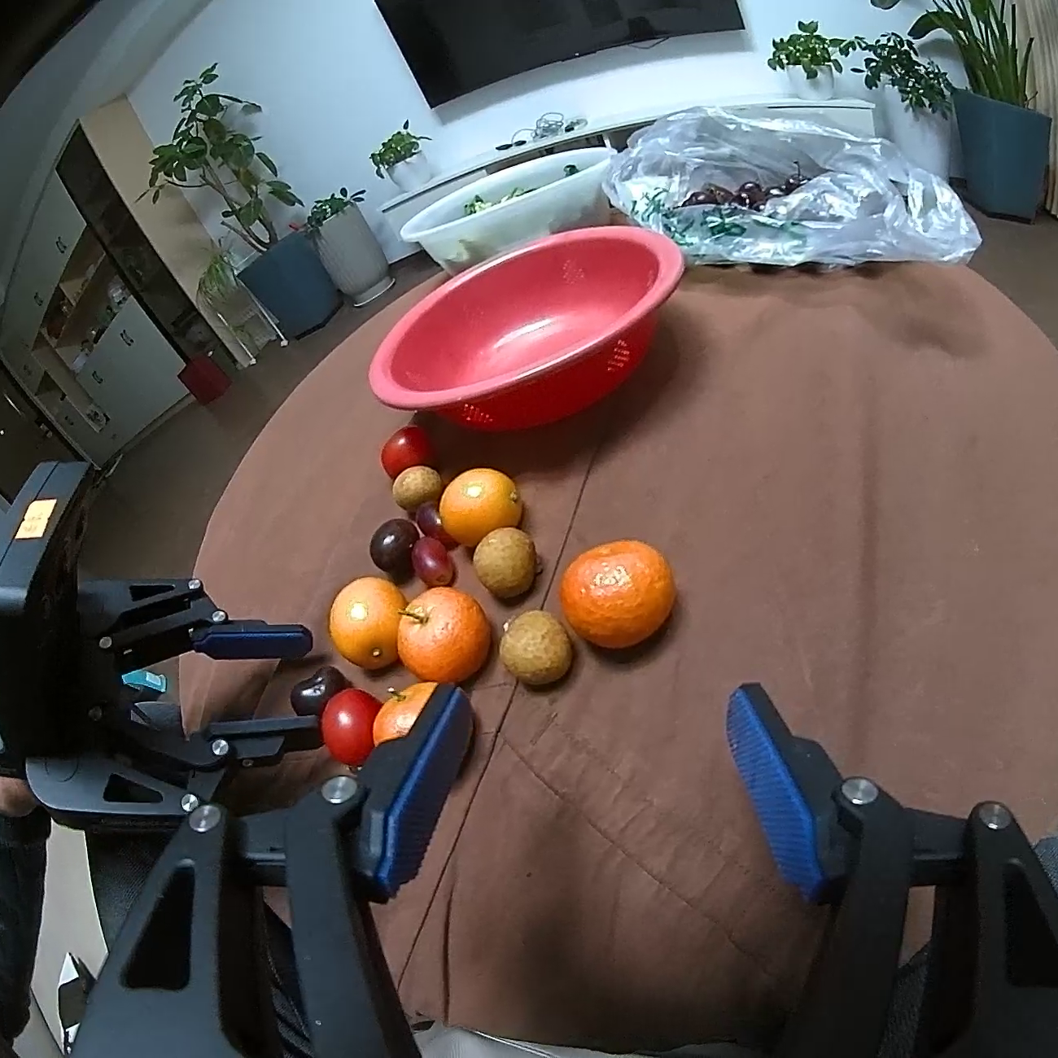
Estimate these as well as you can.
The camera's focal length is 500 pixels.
(1) Would moving the red tomato at x=351, y=714 left or right bring it to the horizontal centre of the image?
Solution: right
(2) Measured against the orange at x=618, y=592, does the red tomato at x=351, y=714 sit left or right in the frame?
Solution: left
(3) Would the robot find the orange at x=618, y=592 too wide for its fingers, which open to 2.2 cm?
Solution: yes
(4) Tell me whether the red tomato at x=351, y=714 has to head closer to the camera or farther from the camera to reach the red bowl at x=532, y=336.
Solution: farther
(5) To land on the red tomato at x=351, y=714, should the red bowl at x=532, y=336 move up or down on screen?
Solution: down
